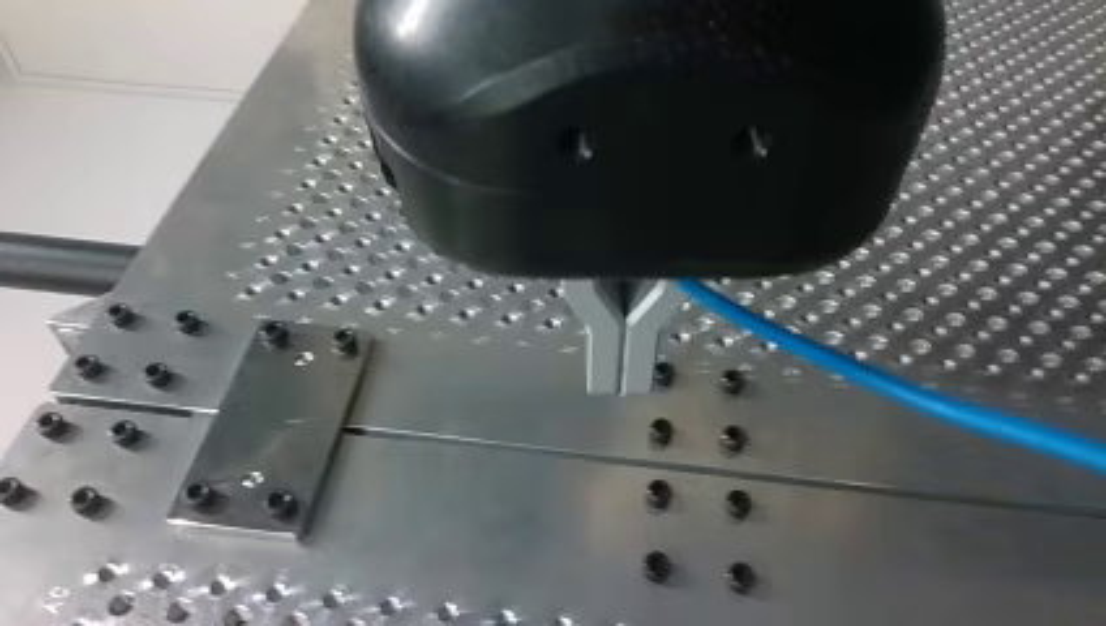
| breadth of the bolted plate | 52 mm |
| the bolted plate camera depth | 316 mm |
